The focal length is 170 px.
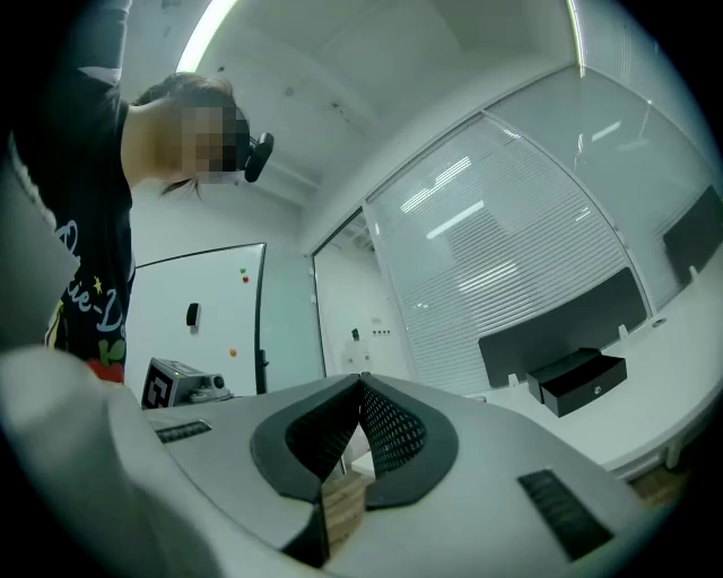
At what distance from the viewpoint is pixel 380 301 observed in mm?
2397

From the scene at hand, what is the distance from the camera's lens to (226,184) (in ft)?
5.776

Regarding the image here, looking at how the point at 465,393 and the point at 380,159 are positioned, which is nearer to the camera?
the point at 465,393

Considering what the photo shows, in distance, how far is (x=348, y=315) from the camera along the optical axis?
6.711 ft

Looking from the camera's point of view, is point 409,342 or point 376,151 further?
point 376,151

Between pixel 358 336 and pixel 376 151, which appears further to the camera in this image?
pixel 358 336

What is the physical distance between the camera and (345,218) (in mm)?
1596

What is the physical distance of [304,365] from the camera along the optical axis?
1.389 meters

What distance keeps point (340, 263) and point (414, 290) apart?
1.291m

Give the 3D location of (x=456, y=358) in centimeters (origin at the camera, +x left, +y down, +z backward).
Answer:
(-46.5, 34.3, -73.8)

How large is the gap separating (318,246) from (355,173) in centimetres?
91.3

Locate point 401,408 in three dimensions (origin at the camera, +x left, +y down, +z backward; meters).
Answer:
(-0.017, 0.051, -0.063)

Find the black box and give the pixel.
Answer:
[582,379]

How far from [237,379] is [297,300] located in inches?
44.49

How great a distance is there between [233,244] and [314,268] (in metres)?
0.953

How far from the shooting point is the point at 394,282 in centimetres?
109.2

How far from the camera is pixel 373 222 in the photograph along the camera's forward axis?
132.8 cm

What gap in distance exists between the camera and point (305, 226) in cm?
218.3
